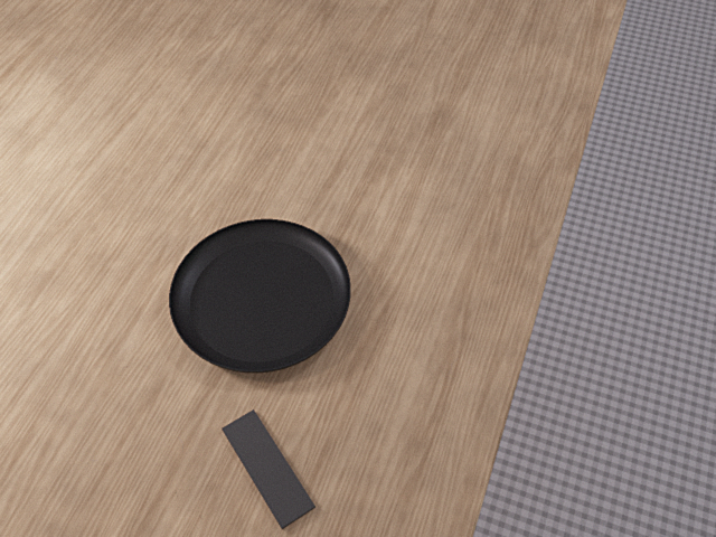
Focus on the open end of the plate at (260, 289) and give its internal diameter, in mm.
173
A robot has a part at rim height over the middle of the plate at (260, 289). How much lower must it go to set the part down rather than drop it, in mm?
15
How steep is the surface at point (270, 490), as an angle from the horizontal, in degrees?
0
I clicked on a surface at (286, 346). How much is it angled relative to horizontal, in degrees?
0
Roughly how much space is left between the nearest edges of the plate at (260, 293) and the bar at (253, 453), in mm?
32
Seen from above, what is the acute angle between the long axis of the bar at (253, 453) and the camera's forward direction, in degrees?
34
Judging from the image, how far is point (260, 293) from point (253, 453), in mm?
165
